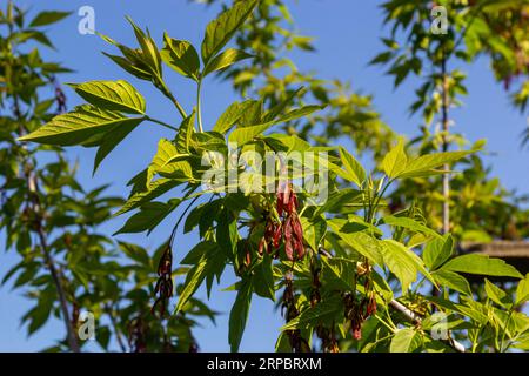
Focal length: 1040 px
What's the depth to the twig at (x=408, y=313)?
59.9 cm
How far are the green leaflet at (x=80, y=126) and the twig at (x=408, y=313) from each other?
21.5 cm
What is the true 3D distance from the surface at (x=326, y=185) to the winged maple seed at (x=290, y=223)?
4.4 cm
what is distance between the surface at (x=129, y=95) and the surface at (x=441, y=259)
19.8 cm
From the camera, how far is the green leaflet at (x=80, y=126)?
56.0 cm
